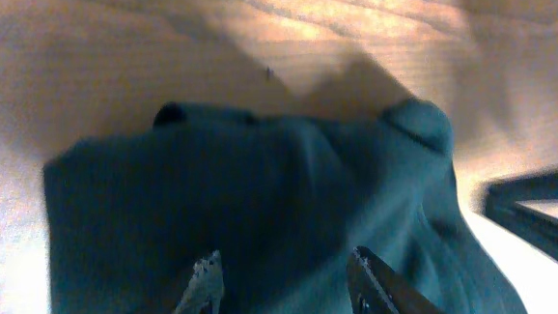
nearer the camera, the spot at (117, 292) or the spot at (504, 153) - the spot at (117, 292)
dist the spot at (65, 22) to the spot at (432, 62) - 221 millimeters
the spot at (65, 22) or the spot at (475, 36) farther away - the spot at (475, 36)
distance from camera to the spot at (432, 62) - 222 millimeters
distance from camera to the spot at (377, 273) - 74 millimeters
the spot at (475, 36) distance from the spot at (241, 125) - 207 millimeters
